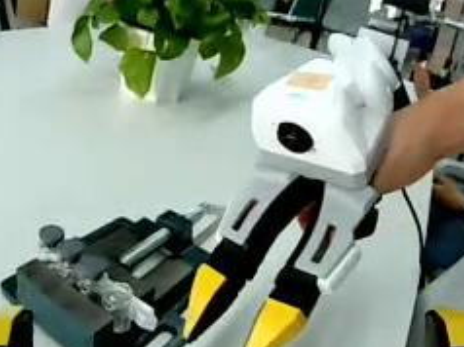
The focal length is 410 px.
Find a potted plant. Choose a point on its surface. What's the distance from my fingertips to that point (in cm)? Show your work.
Where the fingertips would meet: at (227, 330), depth ≈ 11.6 cm
Potted plant: at (178, 8), depth ≈ 65.4 cm
Forward = object depth − fingertip depth = 65.4 − 11.6 = 53.8 cm
Right of the fingertips ≈ -6.5 cm
Down from the fingertips ≈ -27.2 cm
Straight-line distance = √(forward² + right² + down²) = √(53.8² + (-6.5)² + (-27.2)²) = 60.6 cm
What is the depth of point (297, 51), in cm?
166.2
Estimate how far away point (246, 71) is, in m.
1.138
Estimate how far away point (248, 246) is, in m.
0.250
